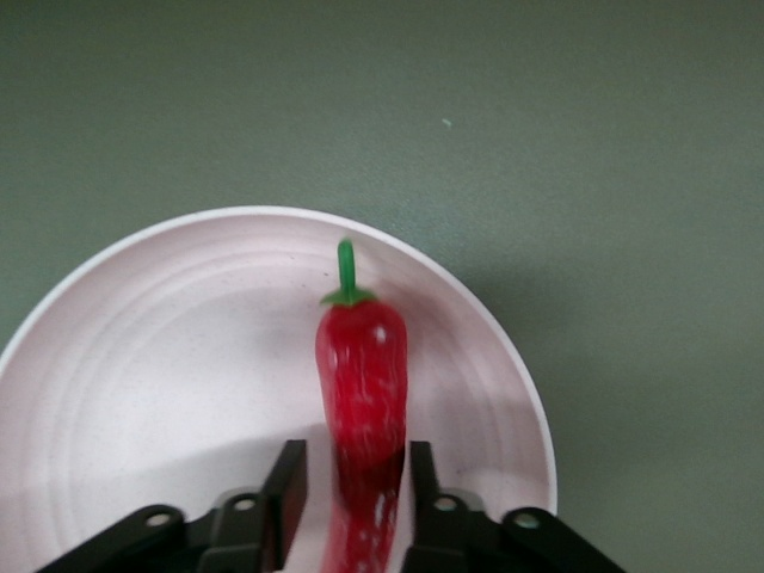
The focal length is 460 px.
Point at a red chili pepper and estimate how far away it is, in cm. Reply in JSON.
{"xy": [359, 357], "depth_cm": 14.2}
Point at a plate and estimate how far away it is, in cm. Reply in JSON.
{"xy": [155, 357], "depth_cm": 17.2}
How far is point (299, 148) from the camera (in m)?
0.178
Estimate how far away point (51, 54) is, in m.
0.178
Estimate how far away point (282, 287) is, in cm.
17.1
